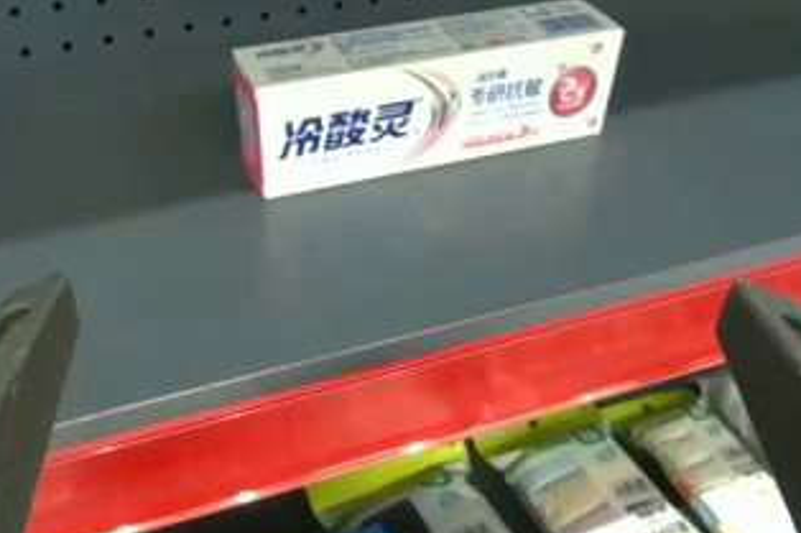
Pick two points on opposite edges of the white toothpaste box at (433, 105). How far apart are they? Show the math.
Real size ≈ 7.1 cm
Opposite edges: (421, 21), (443, 165)
Size in pixels = √((443 − 421)² + (165 − 21)²) = 146 px
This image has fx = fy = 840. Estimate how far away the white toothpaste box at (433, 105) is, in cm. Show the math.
Distance from the camera = focal length × real size / size in pixels = 840 × 7.1 / 146 = 40.8 cm
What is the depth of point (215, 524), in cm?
77.3
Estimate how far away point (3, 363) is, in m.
0.103
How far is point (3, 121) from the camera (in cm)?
48.2
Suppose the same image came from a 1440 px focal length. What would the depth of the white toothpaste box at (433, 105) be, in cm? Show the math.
Distance from the camera = focal length × real size / size in pixels = 1440 × 7.1 / 146 = 70.0 cm
